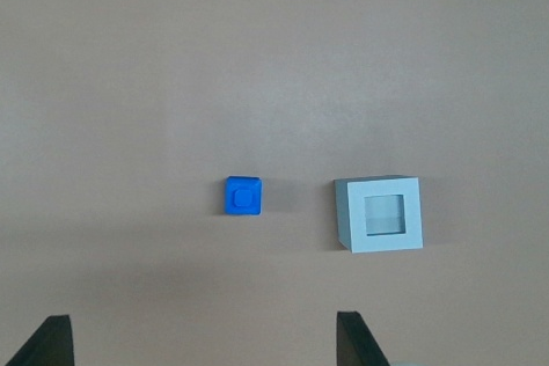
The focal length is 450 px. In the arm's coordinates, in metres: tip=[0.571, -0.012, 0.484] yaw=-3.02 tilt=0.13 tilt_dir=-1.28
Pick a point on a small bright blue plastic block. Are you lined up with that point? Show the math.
Small bright blue plastic block: at (243, 194)
Spot straight below the gripper: (238, 197)
Offset right in the image ≈ 0.007 m
Offset up in the image ≈ 0.004 m
Image right, in the arm's axes = (cos(yaw), sin(yaw)) = (cos(-3.02), sin(-3.02)) = (-0.993, -0.121)
Image up, in the arm's axes = (-sin(yaw), cos(yaw)) = (0.121, -0.993)
Move = offset right · image right + offset up · image up = 0.007 · (-0.993, -0.121) + 0.004 · (0.121, -0.993) = (-0.006, -0.005) m
New position = tip + move = (0.571, -0.012) + (-0.006, -0.005) = (0.565, -0.017) m
Distance to move = √((-0.006)² + (-0.005)²) = 0.008 m
Lined up (within 0.02 m)? 0.008 < 0.02, so yes
